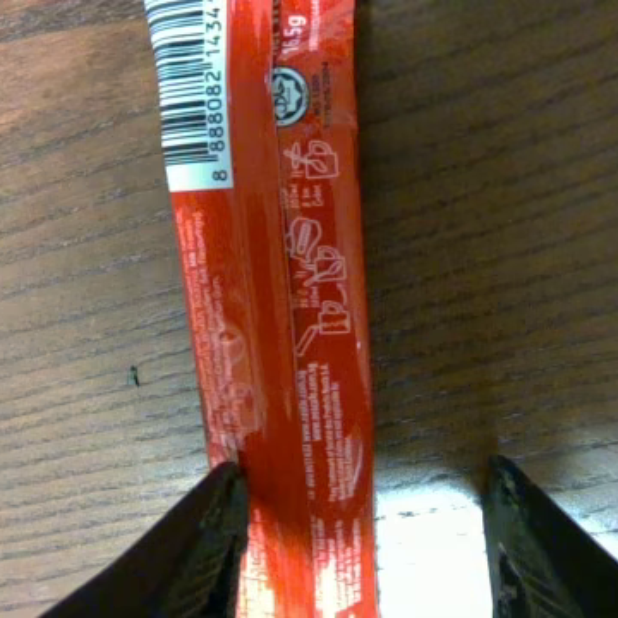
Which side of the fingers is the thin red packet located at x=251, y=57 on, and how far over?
left: 0.6 inches

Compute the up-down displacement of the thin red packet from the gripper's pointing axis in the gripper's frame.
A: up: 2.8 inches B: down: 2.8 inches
A

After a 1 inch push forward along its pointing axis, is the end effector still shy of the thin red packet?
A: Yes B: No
B

